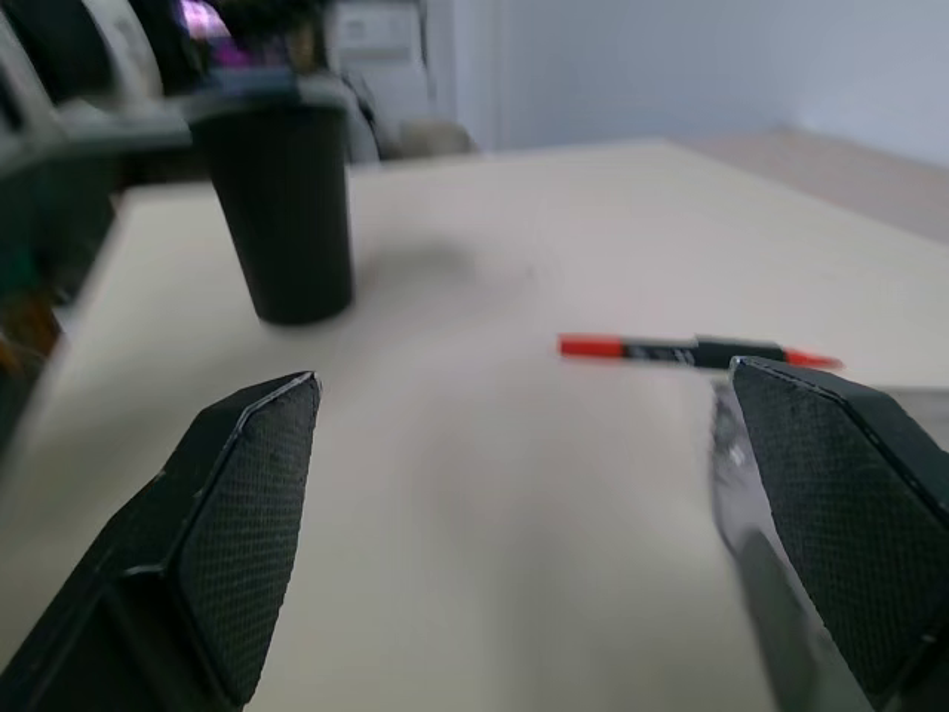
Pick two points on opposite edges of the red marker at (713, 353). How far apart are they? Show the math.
Real size ~ 13.6 cm
Endpoints: (561, 349), (824, 356)
Size in pixels = sqrt((824 - 561)**2 + (356 - 349)**2) = 263 px
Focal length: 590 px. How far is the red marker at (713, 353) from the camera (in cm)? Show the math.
Depth = focal length * real size / size in pixels = 590 * 13.6 / 263 = 30.5 cm
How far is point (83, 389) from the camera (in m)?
0.303
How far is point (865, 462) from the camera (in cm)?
6.8
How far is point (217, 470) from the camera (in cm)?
6.5
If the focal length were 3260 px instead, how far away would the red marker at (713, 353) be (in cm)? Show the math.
Depth = focal length * real size / size in pixels = 3260 * 13.6 / 263 = 168.6 cm
